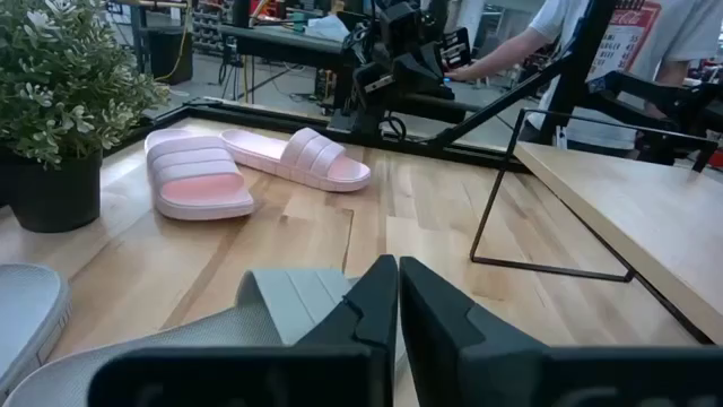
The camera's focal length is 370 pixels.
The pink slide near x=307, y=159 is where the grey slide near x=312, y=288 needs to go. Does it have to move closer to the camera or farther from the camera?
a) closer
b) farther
b)
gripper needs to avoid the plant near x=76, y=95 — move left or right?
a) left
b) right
b)
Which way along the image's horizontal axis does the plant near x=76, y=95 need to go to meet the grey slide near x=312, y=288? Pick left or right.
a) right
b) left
a)
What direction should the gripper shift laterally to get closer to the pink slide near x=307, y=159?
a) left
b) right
a)
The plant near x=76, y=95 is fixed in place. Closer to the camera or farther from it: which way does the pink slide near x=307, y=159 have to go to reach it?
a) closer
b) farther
a)
